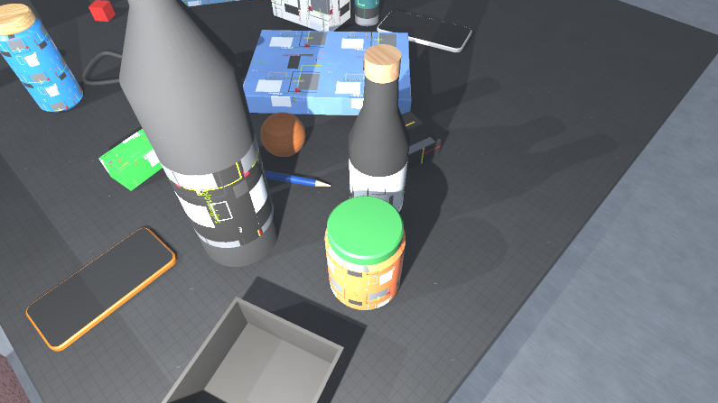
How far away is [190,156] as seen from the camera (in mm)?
357

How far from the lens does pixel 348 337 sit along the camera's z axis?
17.58 inches

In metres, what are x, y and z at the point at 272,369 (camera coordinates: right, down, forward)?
(-0.083, 0.161, 0.425)

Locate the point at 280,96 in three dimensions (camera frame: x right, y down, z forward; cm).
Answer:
(-11.4, -15.3, 63.4)

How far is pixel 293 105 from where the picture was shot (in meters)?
0.645

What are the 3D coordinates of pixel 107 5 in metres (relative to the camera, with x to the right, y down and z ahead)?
(-0.469, -0.365, 0.814)

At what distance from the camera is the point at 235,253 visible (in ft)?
1.563

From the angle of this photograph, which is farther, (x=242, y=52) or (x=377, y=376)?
(x=242, y=52)

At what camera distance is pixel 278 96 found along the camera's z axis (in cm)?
63.4

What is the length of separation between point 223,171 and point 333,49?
40.2cm

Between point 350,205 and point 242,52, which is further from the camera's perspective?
point 242,52

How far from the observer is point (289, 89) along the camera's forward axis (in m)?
0.643

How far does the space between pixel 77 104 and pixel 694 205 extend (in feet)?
5.741

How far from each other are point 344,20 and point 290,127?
1.170 ft

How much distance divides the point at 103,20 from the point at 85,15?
4.8 centimetres

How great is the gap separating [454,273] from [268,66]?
425mm

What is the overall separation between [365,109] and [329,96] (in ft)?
0.850

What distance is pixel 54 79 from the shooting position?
2.048 feet

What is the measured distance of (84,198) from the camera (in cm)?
55.9

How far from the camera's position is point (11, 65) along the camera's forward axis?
1.955 feet
